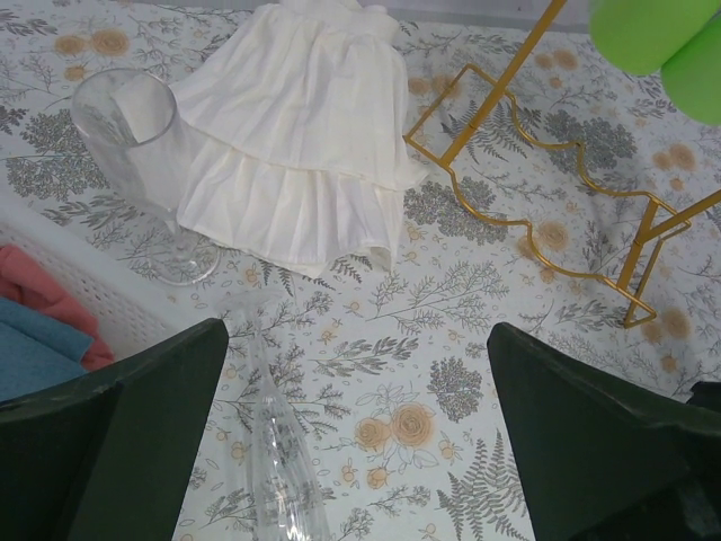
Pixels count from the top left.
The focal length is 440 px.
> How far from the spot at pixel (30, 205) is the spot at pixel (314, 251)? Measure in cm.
Approx. 27.3 centimetres.
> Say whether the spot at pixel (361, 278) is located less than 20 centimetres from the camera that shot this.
No.
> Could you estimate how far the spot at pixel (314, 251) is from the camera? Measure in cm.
Approx. 42.8 centimetres.
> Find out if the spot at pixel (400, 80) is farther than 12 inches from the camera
Yes.
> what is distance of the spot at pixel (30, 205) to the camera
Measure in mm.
Approx. 412 millimetres.
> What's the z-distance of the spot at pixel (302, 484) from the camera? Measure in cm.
Approx. 38.1 centimetres.
